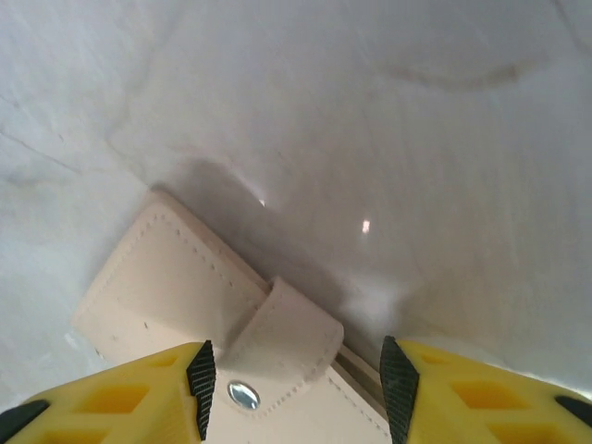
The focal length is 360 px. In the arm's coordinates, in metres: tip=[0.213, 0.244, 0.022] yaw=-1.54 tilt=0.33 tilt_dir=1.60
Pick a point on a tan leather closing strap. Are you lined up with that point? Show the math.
Tan leather closing strap: at (288, 333)
Where the gripper would land: (298, 358)
Offset right in the image ≈ -0.004 m
Offset up in the image ≈ 0.006 m
Image right, in the arm's axes = (cos(yaw), sin(yaw)) = (cos(-1.54), sin(-1.54)) = (0.031, -1.000)
Image up, in the arm's axes = (-sin(yaw), cos(yaw)) = (1.000, 0.031)
Move = offset right × image right + offset up × image up = -0.004 × (0.031, -1.000) + 0.006 × (1.000, 0.031) = (0.006, 0.004) m
New position = tip + move = (0.213, 0.244) + (0.006, 0.004) = (0.219, 0.248) m
Distance to move = √(0.006² + 0.004²) = 0.007 m
Lined up (within 0.02 m)? 0.007 < 0.02, so yes
